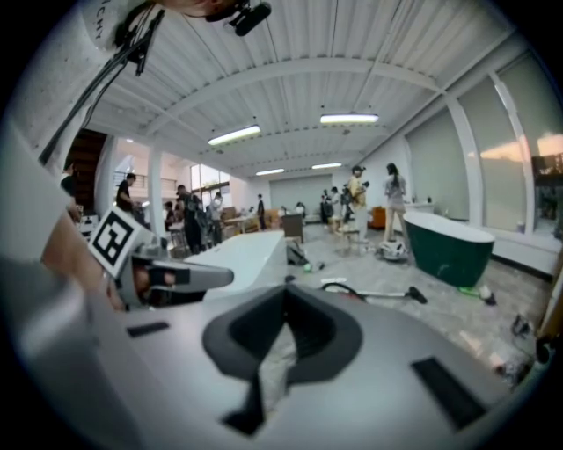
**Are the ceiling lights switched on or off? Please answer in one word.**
On

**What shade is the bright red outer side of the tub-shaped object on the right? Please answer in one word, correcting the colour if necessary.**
Green

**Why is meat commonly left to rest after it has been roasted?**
Resting allows the meat to retain more of its juices when it is carved.

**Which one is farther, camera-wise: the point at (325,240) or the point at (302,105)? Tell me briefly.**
My answer is the point at (325,240).

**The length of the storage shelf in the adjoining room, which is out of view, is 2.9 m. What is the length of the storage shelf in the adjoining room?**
The storage shelf in the adjoining room is 2.9 m long.

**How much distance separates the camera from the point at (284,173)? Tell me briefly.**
5.27m from the camera.

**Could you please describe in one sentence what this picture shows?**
The picture is a wide-angle view of a large indoor space with a white ceiling, where several people stand among furniture and scattered items, with part of a grey device in the foreground.

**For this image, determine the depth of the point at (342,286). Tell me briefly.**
It's about 1.07m away.

